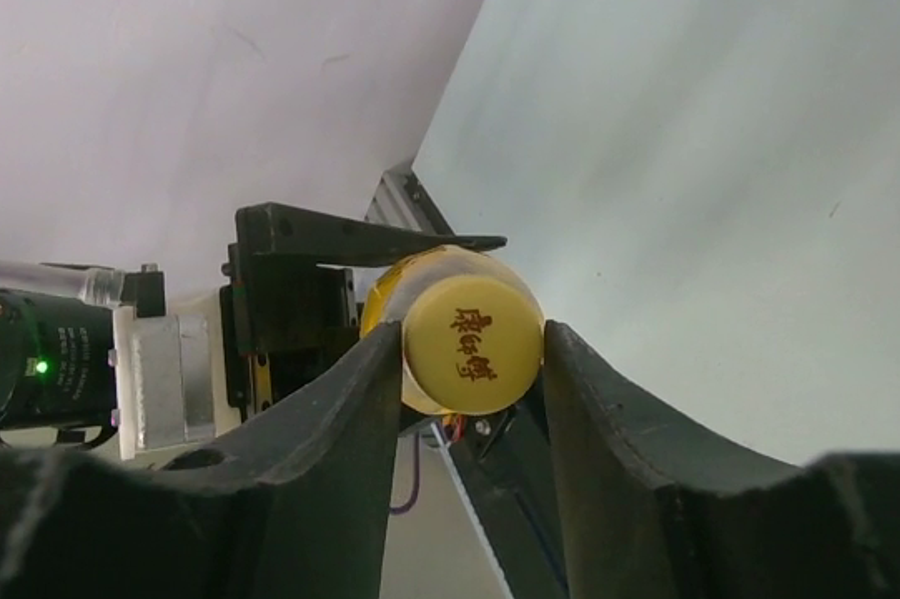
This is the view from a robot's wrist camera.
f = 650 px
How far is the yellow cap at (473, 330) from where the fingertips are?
0.012 metres

